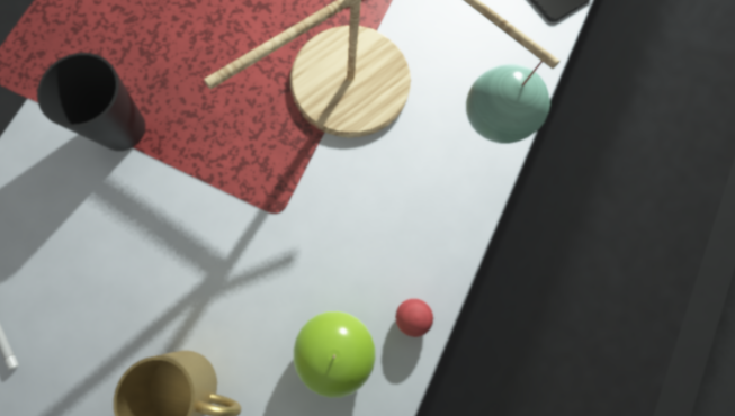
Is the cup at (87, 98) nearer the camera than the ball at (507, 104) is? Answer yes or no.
No
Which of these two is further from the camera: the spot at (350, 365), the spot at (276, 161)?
The spot at (276, 161)
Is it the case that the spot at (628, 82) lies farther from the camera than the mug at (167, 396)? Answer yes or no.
Yes
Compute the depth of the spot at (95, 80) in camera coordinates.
~50.8 cm
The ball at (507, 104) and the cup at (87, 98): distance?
~46.1 cm
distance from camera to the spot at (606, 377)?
~38.0 cm
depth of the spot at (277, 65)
~59.4 cm
